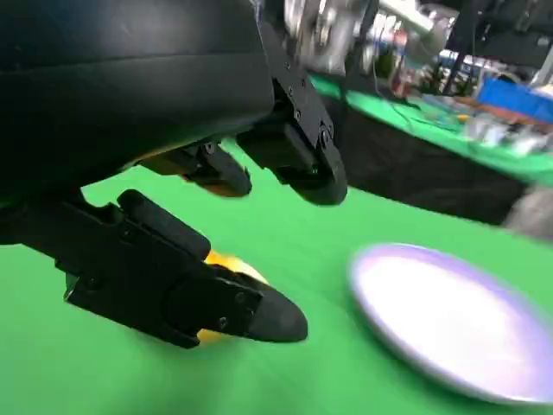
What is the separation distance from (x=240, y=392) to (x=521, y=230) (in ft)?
3.72

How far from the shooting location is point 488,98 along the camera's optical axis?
3.432 feet

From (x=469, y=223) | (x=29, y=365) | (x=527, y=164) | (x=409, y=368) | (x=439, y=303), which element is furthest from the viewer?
(x=527, y=164)

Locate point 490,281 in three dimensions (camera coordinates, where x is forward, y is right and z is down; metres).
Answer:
(0.383, 0.238, 0.083)

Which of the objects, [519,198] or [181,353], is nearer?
[181,353]

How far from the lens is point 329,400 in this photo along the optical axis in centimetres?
22.9

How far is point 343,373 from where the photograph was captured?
9.89 inches

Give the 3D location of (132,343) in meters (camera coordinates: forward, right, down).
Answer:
(0.227, -0.100, 0.091)

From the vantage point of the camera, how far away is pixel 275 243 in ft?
1.25

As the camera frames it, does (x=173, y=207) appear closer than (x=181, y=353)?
No

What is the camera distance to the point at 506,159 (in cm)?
96.6

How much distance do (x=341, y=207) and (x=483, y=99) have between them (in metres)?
0.84

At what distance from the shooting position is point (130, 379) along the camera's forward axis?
0.674ft

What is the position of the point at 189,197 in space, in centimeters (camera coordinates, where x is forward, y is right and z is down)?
(41.9, -11.2, -1.4)

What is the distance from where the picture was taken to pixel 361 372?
25.7 centimetres

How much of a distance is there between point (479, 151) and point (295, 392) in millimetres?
973

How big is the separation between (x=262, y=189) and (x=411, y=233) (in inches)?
9.06

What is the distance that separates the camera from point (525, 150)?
99.6 cm

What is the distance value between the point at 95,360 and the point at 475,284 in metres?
0.38

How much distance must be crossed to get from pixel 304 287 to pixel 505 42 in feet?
9.32

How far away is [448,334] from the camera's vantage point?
31.1 cm

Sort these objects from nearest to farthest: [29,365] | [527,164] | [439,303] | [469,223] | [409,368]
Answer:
[29,365]
[409,368]
[439,303]
[469,223]
[527,164]
